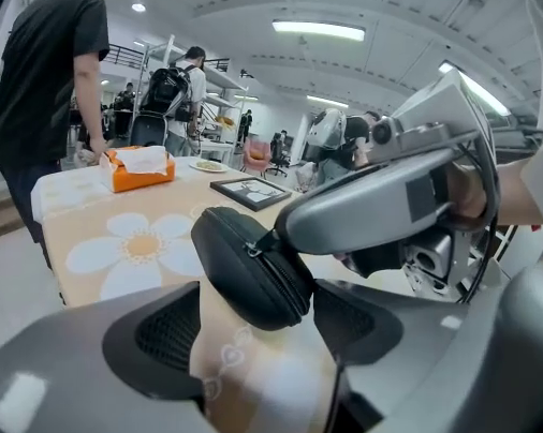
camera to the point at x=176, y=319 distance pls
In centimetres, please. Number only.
6.5
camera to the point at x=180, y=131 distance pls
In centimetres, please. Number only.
105.2
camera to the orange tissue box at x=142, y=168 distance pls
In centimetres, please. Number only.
26.5
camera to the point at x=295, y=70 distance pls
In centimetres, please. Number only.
297.2
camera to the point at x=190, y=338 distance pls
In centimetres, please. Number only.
7.7
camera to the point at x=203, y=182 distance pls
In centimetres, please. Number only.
40.9
